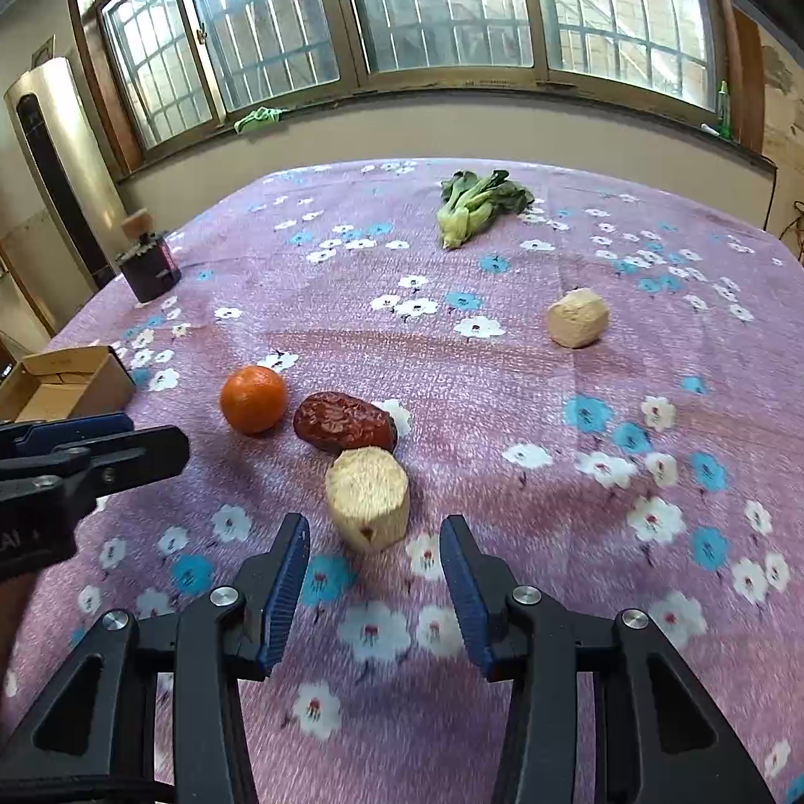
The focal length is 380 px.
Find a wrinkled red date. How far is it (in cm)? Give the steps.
Position in the image: (344, 422)
Edge pixels: (292, 423), (394, 423)
Size in the image = 394 − 292 = 102 px
Actual size ≈ 4.4 cm
Distance = focal length × actual size / size in the image = 380 × 4.4 / 102 = 16.4 cm
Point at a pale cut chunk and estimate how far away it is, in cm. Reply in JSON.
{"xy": [367, 506], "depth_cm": 12.8}
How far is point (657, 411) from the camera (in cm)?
15.0
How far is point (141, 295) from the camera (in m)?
0.330
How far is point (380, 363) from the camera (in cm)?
20.2
